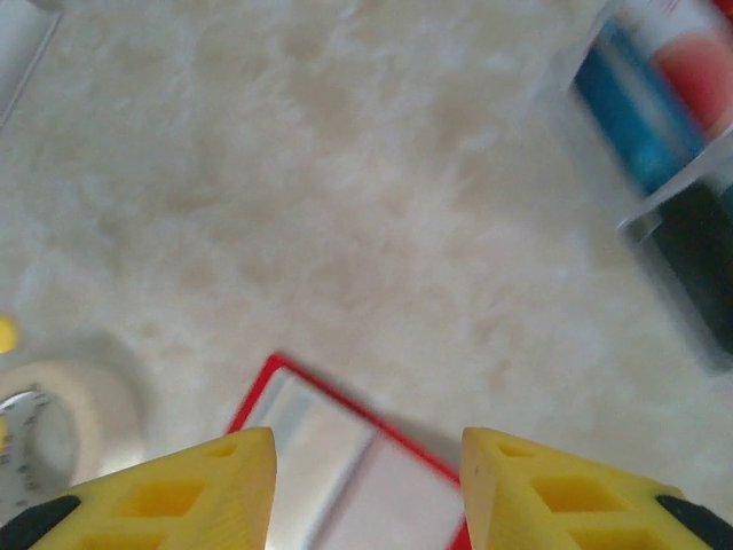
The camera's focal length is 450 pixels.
How far does the camera sit from the point at (558, 160) in inches? A rough figure will do. Number only. -> 11
Which has the larger distance to the camera, the point at (617, 33) or the point at (499, 64)? -> point at (499, 64)
Is the point at (471, 203) in excess of 5 inches from the lens? -> yes
Distance between the point at (499, 64) and the point at (617, 33) please
Give it in inches. A rough figure will do. Number only. -> 3
Estimate depth: the point at (280, 252). Give it in inches. A rough figure will do. Number only. -> 12
Depth estimate for the point at (142, 399), please. Give it in inches. A rough figure will do. Number only. -> 12
For this image, determine the depth of the point at (64, 370). Give it in inches. A rough figure will do. Number only. -> 11
